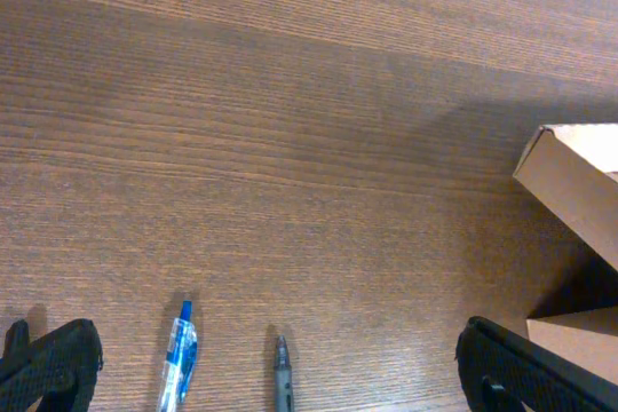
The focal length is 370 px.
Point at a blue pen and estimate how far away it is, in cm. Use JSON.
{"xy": [181, 361], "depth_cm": 20.3}
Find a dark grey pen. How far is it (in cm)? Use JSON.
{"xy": [282, 366], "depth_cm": 21.7}
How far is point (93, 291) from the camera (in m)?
0.206
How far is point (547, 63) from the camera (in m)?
0.297
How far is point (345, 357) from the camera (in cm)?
23.0
